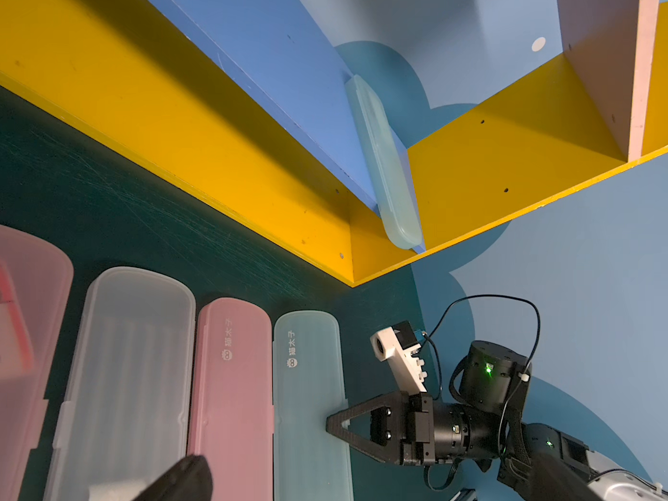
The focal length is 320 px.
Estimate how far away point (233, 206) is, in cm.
37.1
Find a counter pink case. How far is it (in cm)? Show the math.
Position in the image: (230, 435)
Edge pixels: (190, 418), (273, 418)
Apparent span = 273 − 190 = 83 px
Physical span ≈ 7.7 cm
Distance from the camera = focal length × physical span / apparent span = 320 × 7.7 / 83 = 29.7 cm
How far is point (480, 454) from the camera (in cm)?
34.4
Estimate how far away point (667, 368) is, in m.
0.583
